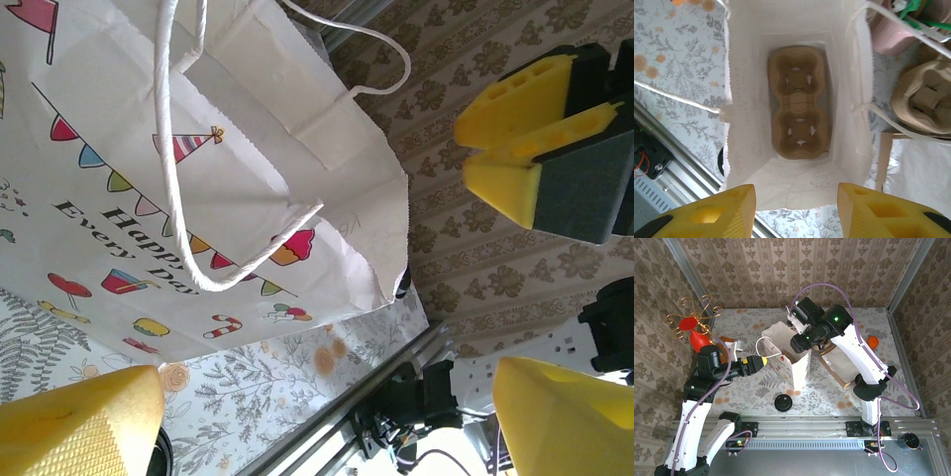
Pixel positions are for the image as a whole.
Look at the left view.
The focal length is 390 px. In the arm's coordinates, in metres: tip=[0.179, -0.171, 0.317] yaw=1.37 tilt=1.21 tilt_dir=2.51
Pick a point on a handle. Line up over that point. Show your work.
Handle: pixel (174, 198)
Where the gripper would land: (7, 448)
Error right in the image ≈ -0.047 m, after correcting for the viewing angle (in raw pixels, the point is right of the landing spot)
Error up in the image ≈ 0.028 m
Image right, in the arm's axes = (cos(yaw), sin(yaw)) = (cos(1.37), sin(1.37)) = (0.199, 0.980)
Image up, in the arm's axes = (-sin(yaw), cos(yaw)) = (-0.980, 0.199)
Move = error right × image right + error up × image up = -0.047 × (0.199, 0.980) + 0.028 × (-0.980, 0.199) = (-0.037, -0.040) m
Goal = tip + move = (0.179, -0.171) + (-0.037, -0.040) = (0.142, -0.211) m
Distance to move = √((-0.037)² + (-0.040)²) = 0.054 m
Already lined up (within 0.02 m)? 0.054 ≥ 0.02, so no
